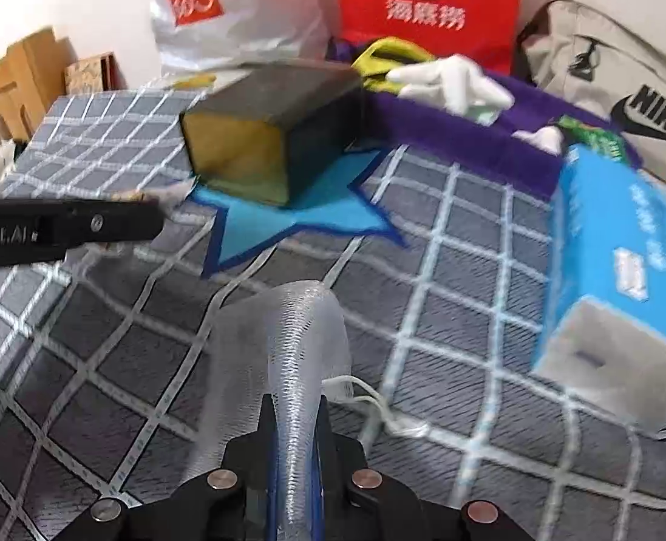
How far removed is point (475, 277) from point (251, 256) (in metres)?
0.120

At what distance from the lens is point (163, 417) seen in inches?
5.15

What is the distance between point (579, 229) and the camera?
0.147m

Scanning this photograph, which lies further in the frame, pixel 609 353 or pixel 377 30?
pixel 377 30

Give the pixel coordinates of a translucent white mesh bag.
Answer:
(292, 335)

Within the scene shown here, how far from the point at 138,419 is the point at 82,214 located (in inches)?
3.35

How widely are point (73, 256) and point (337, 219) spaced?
0.540ft

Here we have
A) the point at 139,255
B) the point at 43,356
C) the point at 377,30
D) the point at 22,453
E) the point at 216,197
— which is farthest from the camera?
the point at 377,30

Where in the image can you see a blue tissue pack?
[626,274]

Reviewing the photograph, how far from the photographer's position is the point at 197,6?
1.188 ft

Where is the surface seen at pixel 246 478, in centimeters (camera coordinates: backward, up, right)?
(-7.2, -4.6, -1.9)

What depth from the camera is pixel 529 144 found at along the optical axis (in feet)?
0.758

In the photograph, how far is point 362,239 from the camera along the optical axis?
0.206 meters

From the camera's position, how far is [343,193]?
238 millimetres

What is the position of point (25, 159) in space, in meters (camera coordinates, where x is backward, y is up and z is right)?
(-0.305, 0.139, -0.341)

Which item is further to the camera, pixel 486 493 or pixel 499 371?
pixel 499 371

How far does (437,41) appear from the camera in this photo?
0.394m

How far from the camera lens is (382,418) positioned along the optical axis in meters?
0.135

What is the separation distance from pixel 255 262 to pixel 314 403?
0.336 ft
